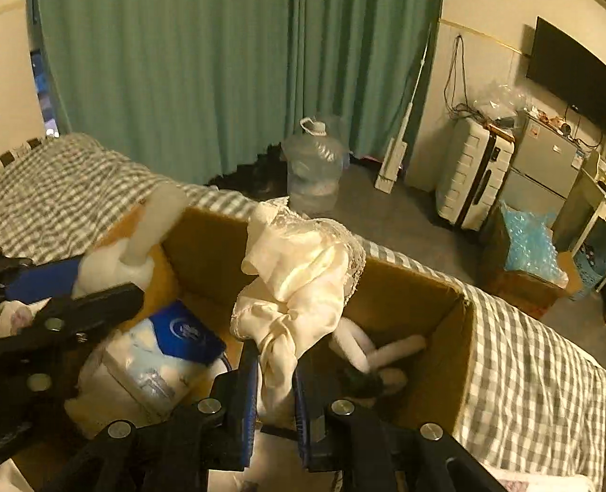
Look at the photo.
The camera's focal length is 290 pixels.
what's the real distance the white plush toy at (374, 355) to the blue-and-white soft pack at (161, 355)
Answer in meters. roughly 0.127 meters
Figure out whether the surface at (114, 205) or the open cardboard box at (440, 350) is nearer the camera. Should be the open cardboard box at (440, 350).
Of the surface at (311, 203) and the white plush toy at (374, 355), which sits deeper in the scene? The surface at (311, 203), it's more distant.
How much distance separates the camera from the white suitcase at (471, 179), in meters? Maybe 1.300 meters.
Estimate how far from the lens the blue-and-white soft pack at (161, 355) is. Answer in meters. Looks like 0.149 meters.
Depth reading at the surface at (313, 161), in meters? Roughly 1.370 meters from the viewpoint.
